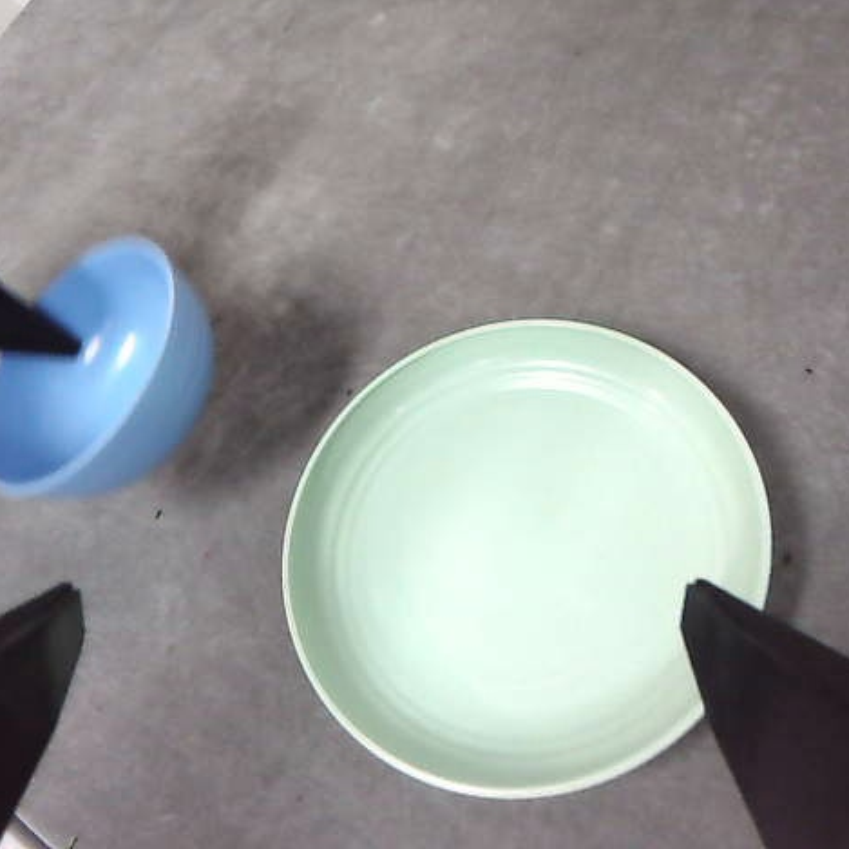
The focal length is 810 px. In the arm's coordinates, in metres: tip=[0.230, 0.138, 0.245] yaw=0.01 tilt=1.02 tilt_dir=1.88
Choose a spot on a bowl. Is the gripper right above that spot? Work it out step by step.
Bowl: at (98, 368)
Going straight down, the gripper lands at: (639, 808)
Offset right in the picture: about -0.244 m
Offset up in the picture: about 0.220 m
Picture right, in the arm's axes = (cos(yaw), sin(yaw)) = (cos(0.01), sin(0.01)) = (1.000, 0.010)
Picture up, in the arm's axes = (-sin(yaw), cos(yaw)) = (-0.010, 1.000)
Move = offset right * picture right + offset up * picture up = -0.244 * (1.000, 0.010) + 0.220 * (-0.010, 1.000) = (-0.246, 0.218) m
New position = tip + move = (0.230, 0.138) + (-0.246, 0.218) = (-0.016, 0.356) m
Distance to move = sqrt((-0.246)^2 + 0.218^2) = 0.329 m
Lined up (within 0.02 m)? 0.329 >= 0.02, so no
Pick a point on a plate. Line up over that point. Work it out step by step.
Plate: at (527, 551)
Going straight down, the gripper lands at: (639, 808)
Offset right in the picture: about -0.029 m
Offset up in the picture: about 0.098 m
Picture right, in the arm's axes = (cos(yaw), sin(yaw)) = (cos(0.01), sin(0.01)) = (1.000, 0.010)
Picture up, in the arm's axes = (-sin(yaw), cos(yaw)) = (-0.010, 1.000)
Move = offset right * picture right + offset up * picture up = -0.029 * (1.000, 0.010) + 0.098 * (-0.010, 1.000) = (-0.030, 0.098) m
New position = tip + move = (0.230, 0.138) + (-0.030, 0.098) = (0.200, 0.236) m
Distance to move = sqrt((-0.030)^2 + 0.098^2) = 0.102 m
Already lined up (within 0.02 m)? 0.102 >= 0.02, so no
